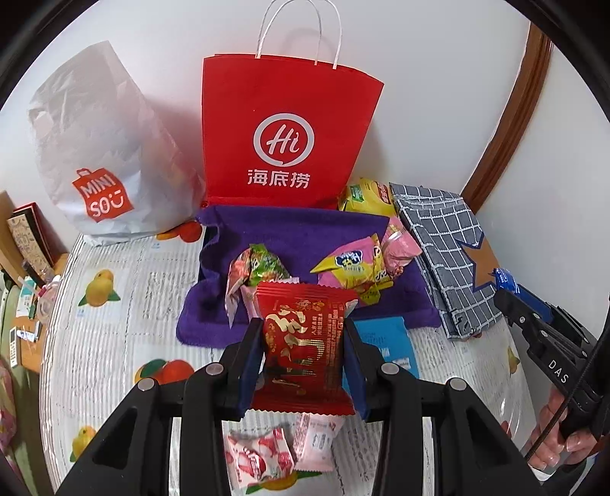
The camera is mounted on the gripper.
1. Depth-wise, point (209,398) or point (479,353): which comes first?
point (209,398)
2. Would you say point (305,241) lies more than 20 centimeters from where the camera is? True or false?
true
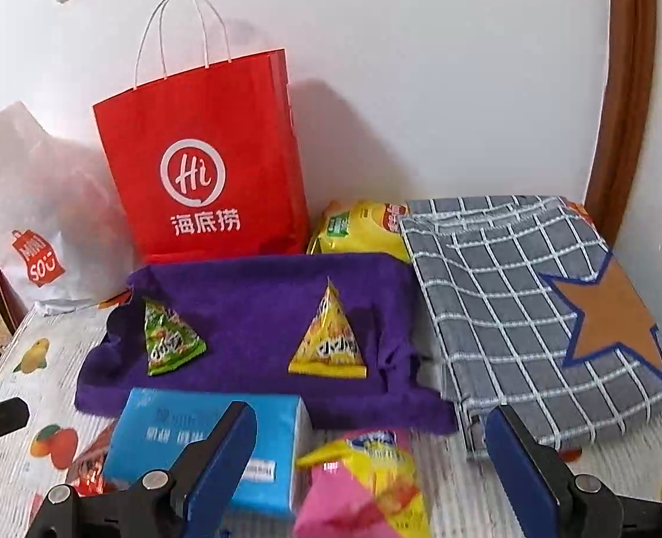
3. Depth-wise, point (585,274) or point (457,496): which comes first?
point (457,496)
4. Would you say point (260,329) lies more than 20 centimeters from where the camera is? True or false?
true
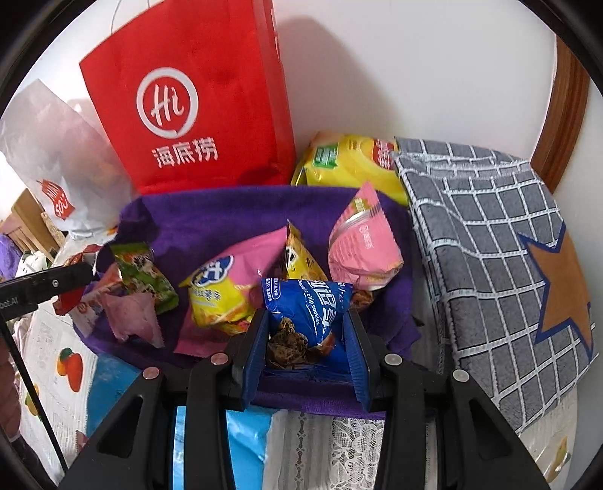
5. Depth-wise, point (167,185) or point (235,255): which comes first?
point (235,255)
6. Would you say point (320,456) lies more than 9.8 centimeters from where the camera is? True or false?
true
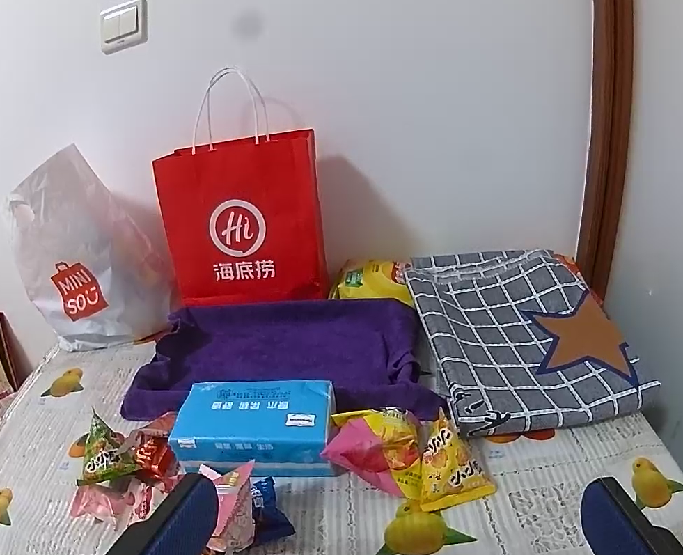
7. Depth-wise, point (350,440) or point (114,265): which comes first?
point (350,440)
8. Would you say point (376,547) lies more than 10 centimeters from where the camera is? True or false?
true
